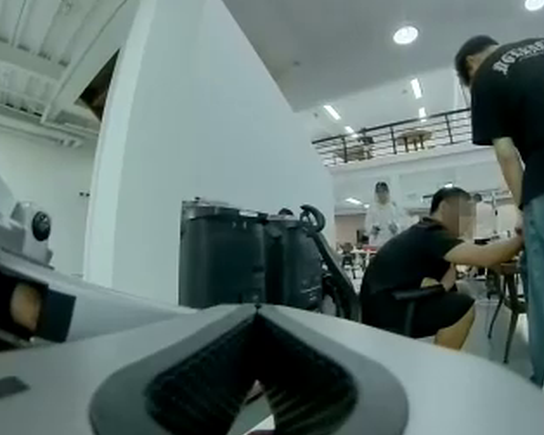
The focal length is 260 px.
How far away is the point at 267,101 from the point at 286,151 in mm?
664

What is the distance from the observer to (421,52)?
507.2 centimetres

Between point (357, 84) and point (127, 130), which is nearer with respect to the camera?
point (127, 130)

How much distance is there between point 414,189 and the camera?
5.497 metres

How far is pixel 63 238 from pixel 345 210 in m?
6.137

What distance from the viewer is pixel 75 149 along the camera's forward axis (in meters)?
3.446

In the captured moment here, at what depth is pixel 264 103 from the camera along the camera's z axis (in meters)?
2.868

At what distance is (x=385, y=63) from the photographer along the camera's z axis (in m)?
5.603

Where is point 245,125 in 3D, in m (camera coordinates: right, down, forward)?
(-0.266, -0.907, 2.459)

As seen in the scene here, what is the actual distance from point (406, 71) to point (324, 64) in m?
2.201

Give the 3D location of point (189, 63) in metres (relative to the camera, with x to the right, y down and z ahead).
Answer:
(-0.336, -0.622, 0.915)

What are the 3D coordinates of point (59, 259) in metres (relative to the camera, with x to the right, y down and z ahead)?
(-3.181, 0.725, 3.299)

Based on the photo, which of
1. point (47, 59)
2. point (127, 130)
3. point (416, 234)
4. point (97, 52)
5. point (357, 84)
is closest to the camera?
point (127, 130)

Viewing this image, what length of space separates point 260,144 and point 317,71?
4.891 meters

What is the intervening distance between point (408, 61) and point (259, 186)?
579.9cm

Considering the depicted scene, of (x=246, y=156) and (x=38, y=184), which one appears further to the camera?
(x=38, y=184)

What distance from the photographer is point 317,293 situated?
2.083 m

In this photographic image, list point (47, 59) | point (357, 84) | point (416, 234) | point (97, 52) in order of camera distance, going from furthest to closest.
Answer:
point (357, 84) > point (47, 59) > point (97, 52) > point (416, 234)

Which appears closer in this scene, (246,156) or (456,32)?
(246,156)

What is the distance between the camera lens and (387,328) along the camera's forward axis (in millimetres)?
1168

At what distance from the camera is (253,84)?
2735mm

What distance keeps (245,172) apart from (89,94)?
2095 millimetres

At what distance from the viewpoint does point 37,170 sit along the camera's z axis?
9.934 feet
